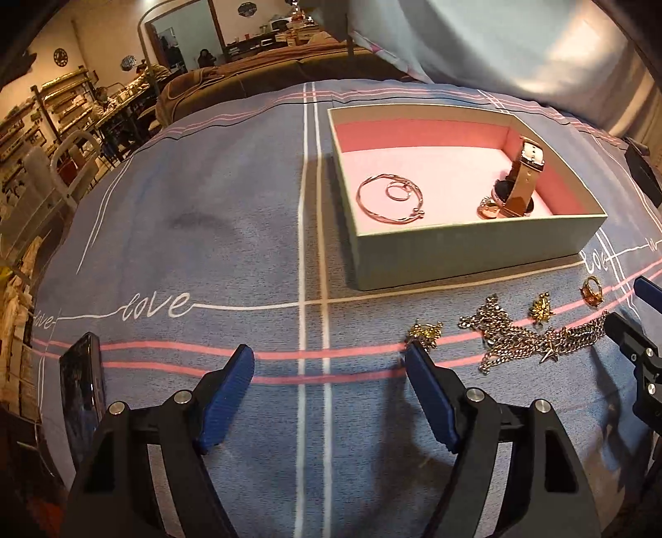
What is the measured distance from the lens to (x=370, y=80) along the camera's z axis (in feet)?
1.06

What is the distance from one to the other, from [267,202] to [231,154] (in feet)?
0.35

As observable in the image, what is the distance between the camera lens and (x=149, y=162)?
0.26 meters

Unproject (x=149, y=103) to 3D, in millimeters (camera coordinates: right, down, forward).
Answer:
(-2233, -2156, 1942)

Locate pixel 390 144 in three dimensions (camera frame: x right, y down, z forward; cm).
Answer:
(5.7, -12.8, 21.2)

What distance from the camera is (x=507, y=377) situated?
109mm

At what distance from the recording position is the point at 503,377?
0.11m

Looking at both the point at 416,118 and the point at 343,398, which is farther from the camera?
the point at 416,118

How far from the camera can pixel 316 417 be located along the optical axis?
4.42 inches

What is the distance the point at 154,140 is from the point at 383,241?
415 mm

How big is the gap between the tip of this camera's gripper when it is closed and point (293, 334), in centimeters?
2.2

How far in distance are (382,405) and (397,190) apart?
153 millimetres

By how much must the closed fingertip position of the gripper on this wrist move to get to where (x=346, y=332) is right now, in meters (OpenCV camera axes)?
(0.009, -0.006, 0.005)

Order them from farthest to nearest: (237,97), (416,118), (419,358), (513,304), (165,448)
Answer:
(237,97) > (416,118) > (513,304) > (419,358) > (165,448)

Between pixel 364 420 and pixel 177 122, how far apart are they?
1.616ft

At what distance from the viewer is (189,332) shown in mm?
138

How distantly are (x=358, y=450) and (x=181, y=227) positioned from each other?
0.21m

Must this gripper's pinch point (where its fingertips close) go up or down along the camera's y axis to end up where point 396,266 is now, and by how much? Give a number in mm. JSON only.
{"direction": "up", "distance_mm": 41}

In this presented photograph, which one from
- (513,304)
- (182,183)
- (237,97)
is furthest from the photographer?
(237,97)

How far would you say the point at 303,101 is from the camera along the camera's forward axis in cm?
28.4

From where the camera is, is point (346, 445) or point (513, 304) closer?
point (346, 445)

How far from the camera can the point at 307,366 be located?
0.419ft

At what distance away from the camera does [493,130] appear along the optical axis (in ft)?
0.63

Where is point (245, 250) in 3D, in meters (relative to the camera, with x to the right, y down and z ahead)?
(-0.060, -0.020, 0.172)

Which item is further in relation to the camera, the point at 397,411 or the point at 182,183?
the point at 182,183

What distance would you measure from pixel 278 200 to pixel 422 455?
197 millimetres

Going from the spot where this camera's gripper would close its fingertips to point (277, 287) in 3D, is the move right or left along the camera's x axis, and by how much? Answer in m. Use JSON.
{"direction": "left", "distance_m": 0.033}
